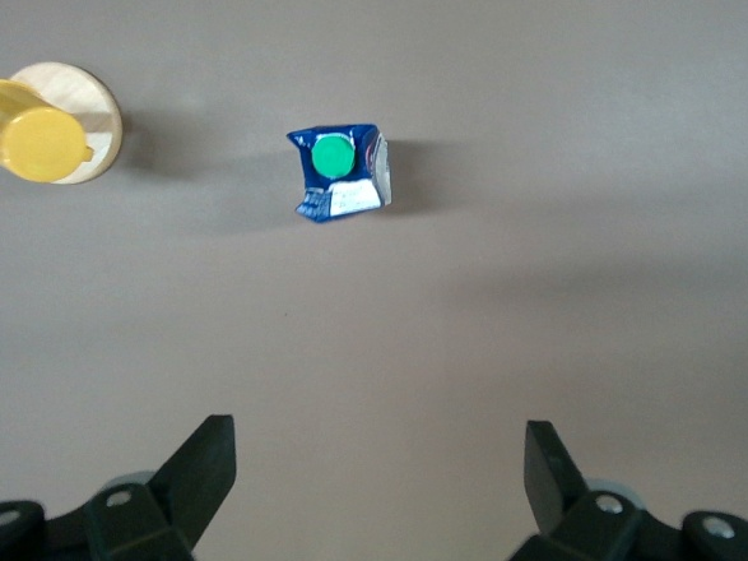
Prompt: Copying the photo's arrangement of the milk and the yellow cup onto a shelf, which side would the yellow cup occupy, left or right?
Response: left

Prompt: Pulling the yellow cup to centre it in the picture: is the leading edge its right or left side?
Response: right

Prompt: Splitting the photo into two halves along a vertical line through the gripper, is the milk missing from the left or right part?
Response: right

